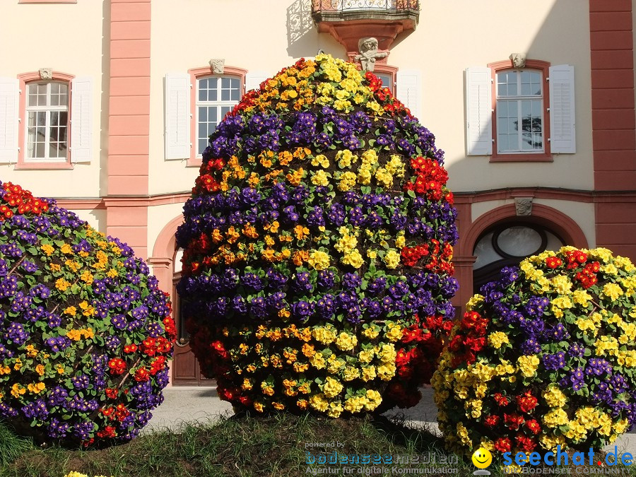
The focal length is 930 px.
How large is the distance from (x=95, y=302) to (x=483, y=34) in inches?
448

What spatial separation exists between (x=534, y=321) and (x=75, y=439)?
112 inches

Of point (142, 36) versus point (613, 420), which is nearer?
point (613, 420)

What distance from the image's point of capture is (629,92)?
15.2 metres

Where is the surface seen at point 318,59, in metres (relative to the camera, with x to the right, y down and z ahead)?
(0.00, -1.22, 6.38)

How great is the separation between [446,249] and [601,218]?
997cm

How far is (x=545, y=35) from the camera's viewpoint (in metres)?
15.5

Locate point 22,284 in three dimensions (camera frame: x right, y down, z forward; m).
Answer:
(-1.74, 0.27, 5.50)

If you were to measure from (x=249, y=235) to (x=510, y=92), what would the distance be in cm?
1091

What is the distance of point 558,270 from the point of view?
5.46m

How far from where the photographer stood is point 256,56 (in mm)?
15844

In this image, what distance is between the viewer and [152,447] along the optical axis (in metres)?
5.73

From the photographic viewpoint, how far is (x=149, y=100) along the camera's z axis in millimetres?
15805

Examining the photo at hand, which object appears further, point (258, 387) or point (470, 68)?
point (470, 68)

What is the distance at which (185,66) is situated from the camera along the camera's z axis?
15906mm

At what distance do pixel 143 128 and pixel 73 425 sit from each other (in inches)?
418

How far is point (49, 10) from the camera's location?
635 inches

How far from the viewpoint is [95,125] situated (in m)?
16.0

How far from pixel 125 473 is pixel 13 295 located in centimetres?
123

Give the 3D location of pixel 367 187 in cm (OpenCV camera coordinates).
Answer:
(30, -31, 575)
